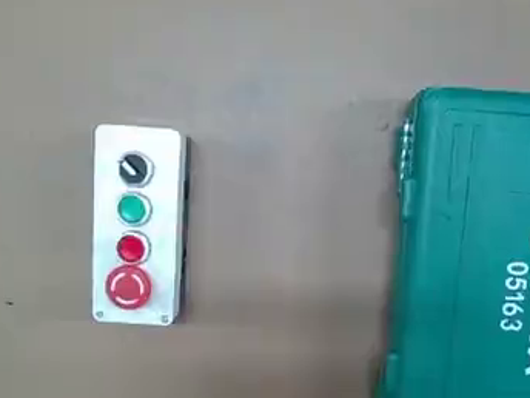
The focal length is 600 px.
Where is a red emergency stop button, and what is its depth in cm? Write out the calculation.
Location: (128, 283)
Edges: (105, 287), (150, 287)
Size in the image = 150 - 105 = 45 px
Physical size ~ 3.7 cm
Distance from the camera = focal length * physical size / size in the image = 600 * 3.7 / 45 = 49.3 cm
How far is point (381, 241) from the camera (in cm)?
58.2
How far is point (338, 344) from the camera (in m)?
0.60
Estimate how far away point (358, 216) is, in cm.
57.7
